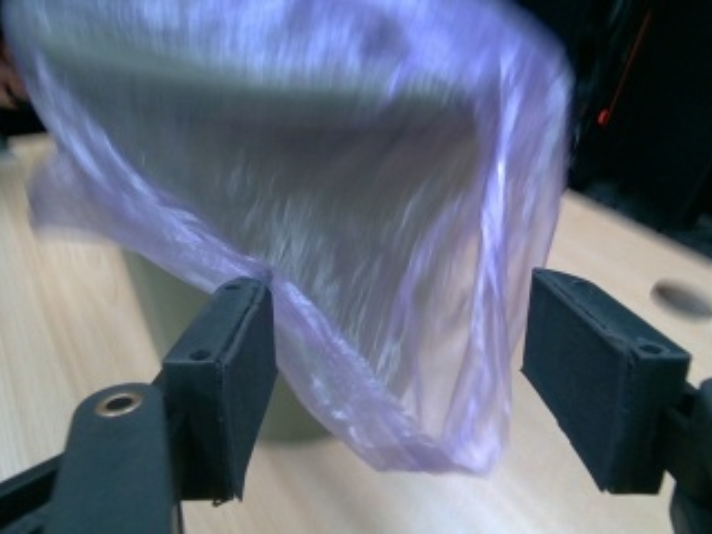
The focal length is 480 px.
farther from camera: the spot at pixel (595,63) or the spot at pixel (279,495)?
the spot at pixel (595,63)

What's the distance between the spot at pixel (12,428) and the spot at pixel (577,183)? No need to be exact.
217cm

is the spot at pixel (12,428) nearer to camera compared to the spot at pixel (78,85)
(yes/no)
no

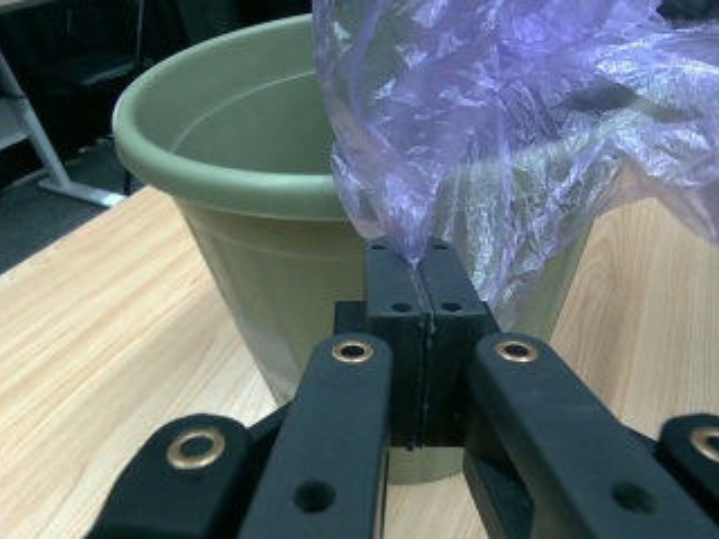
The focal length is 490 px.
farther from camera: the spot at pixel (351,203) or the spot at pixel (706,394)?
the spot at pixel (706,394)

What's the distance between the spot at pixel (367,409) and the spot at pixel (46,131)? No need to be exact.
250cm

is the spot at pixel (284,57) nearer to camera compared to the spot at pixel (367,409)
(yes/no)
no

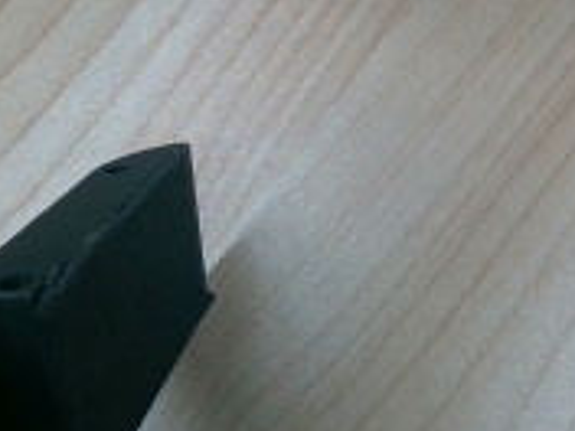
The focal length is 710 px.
What's the distance between the spot at pixel (168,93) and the spot at pixel (341,11)? No need to be exact.
3cm

is the spot at pixel (158,161) nearer to camera compared to the spot at pixel (262,66)
(yes/no)
yes

